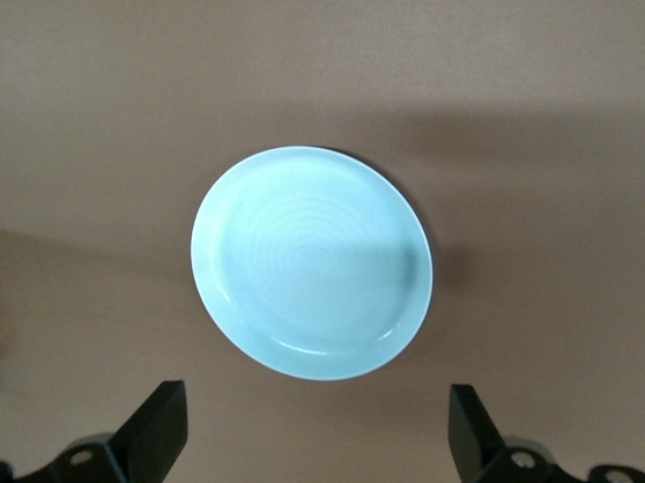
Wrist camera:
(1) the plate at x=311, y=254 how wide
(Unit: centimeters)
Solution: about 18.6 cm
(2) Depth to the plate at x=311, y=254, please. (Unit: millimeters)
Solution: about 343 mm
